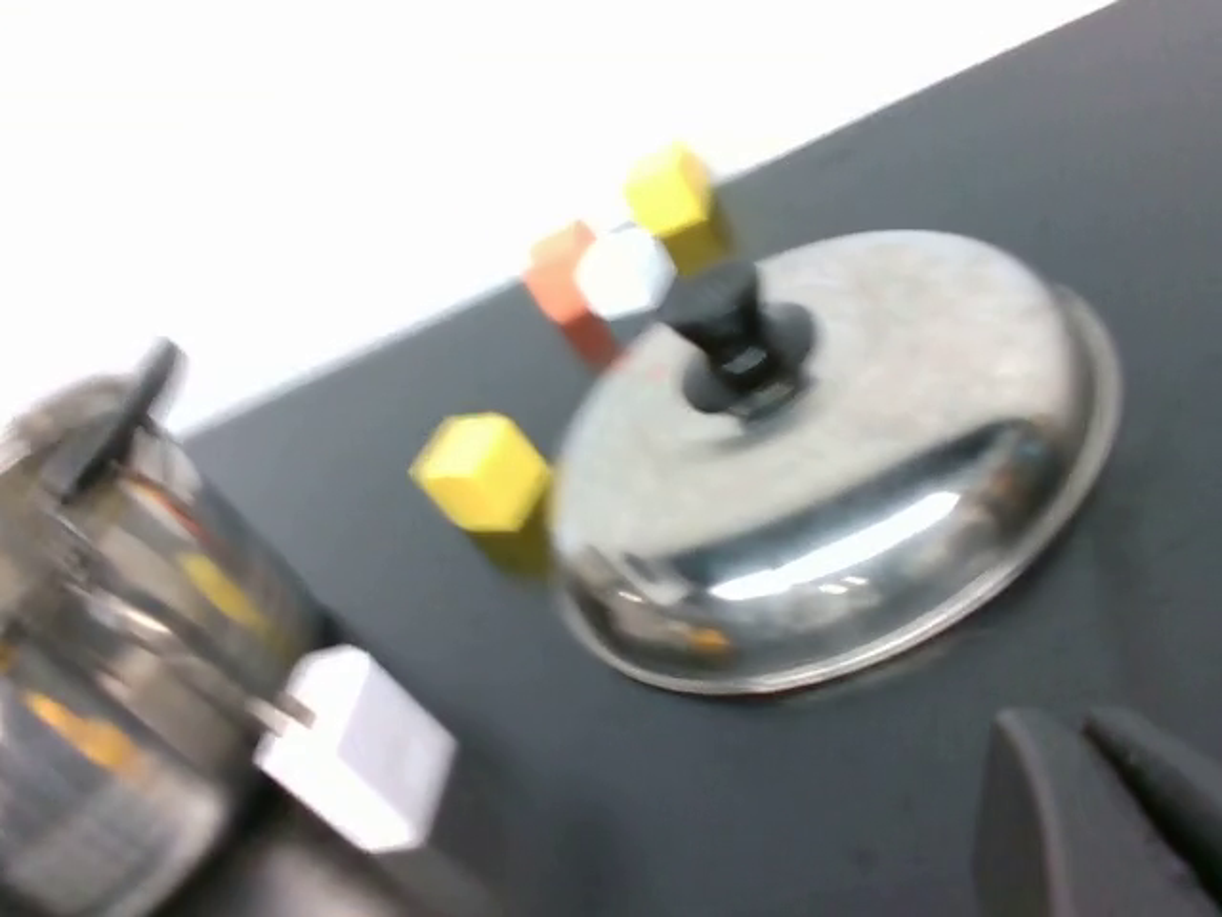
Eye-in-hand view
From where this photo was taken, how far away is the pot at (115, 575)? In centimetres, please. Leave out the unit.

41.4

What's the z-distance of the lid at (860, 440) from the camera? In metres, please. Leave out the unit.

0.370

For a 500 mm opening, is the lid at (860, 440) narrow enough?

yes

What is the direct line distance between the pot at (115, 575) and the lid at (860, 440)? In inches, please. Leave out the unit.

10.4

